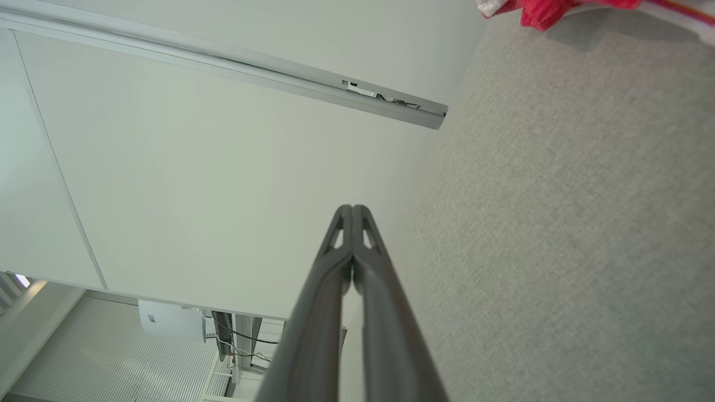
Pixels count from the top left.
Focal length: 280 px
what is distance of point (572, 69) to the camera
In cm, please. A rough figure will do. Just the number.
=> 17
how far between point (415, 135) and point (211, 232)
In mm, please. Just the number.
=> 716
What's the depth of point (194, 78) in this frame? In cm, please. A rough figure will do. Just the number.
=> 61
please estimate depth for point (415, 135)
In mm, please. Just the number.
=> 689
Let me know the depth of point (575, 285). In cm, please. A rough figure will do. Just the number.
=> 14
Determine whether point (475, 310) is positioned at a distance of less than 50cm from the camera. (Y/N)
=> Y.
